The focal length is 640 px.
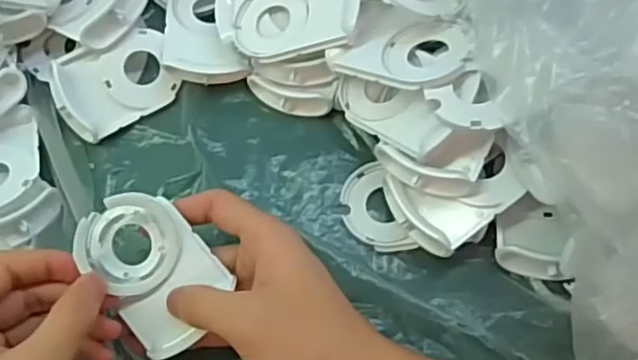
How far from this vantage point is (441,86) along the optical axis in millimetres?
345

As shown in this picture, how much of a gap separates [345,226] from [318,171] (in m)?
0.040

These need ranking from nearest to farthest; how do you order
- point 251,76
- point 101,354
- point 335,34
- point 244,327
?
point 244,327 < point 101,354 < point 335,34 < point 251,76

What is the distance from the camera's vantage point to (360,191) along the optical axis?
15.35 inches

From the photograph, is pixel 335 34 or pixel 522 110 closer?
pixel 522 110

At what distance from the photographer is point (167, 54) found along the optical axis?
40.9 cm

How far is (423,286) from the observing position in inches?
14.48

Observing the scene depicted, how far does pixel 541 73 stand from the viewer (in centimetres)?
29.6

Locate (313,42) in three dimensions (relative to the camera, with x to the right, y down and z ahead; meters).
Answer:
(-0.003, -0.082, 0.377)

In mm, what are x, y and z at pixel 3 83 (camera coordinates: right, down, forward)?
(-198, -60, 389)

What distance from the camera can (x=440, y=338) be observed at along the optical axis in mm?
355

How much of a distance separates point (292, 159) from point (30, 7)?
197 millimetres

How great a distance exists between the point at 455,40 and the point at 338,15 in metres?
0.070

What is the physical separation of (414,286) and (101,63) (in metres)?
0.243

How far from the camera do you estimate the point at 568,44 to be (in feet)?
0.990

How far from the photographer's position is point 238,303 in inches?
11.21

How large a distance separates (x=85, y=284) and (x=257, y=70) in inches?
7.12

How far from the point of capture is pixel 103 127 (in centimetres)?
40.3

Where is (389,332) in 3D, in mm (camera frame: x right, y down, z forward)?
(39, 84, 357)

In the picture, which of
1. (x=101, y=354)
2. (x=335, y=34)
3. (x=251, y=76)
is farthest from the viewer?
(x=251, y=76)

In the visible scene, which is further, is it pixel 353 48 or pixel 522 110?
pixel 353 48

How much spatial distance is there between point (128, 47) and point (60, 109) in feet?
0.196

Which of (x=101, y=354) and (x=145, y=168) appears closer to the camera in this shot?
(x=101, y=354)
